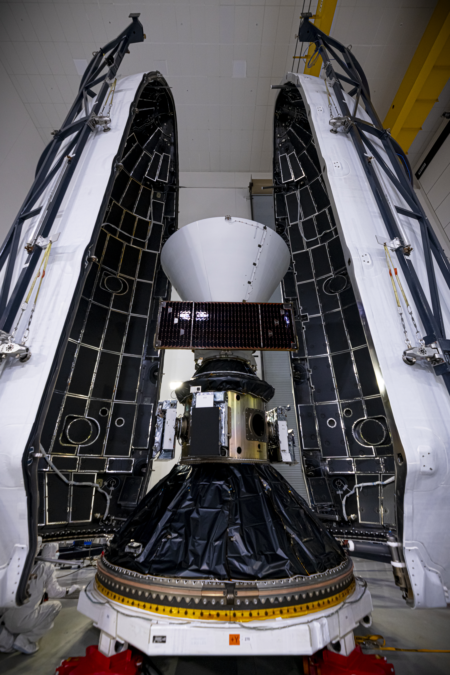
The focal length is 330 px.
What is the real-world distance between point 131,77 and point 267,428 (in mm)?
5446

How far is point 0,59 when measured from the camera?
275 inches

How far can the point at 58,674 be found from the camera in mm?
2232

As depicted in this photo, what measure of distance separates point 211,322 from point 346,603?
113 inches

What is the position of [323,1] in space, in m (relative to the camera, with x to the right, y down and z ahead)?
(1.83, -6.24, 6.19)

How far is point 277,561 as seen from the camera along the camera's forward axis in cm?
242

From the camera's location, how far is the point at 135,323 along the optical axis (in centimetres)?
538

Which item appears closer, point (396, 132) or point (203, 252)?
point (203, 252)

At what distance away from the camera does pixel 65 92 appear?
304 inches

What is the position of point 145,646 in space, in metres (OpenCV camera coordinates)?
(-0.47, 1.86, 2.00)

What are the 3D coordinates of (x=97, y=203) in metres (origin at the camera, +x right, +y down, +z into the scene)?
(-1.32, -1.39, 3.45)

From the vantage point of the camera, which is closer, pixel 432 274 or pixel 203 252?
pixel 432 274

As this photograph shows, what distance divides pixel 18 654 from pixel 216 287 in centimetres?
389

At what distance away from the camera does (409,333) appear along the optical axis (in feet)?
9.27

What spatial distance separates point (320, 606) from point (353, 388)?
298cm

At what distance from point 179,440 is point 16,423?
1.91m

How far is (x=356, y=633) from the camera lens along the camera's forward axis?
9.45ft

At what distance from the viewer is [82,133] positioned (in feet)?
12.9

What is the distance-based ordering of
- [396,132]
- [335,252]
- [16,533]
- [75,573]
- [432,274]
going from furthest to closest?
[396,132], [335,252], [75,573], [432,274], [16,533]

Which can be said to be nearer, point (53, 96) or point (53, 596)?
point (53, 596)

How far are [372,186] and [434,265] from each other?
1087 millimetres

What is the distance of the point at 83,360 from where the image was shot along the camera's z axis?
475 cm

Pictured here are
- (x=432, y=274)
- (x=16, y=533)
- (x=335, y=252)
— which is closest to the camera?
(x=16, y=533)
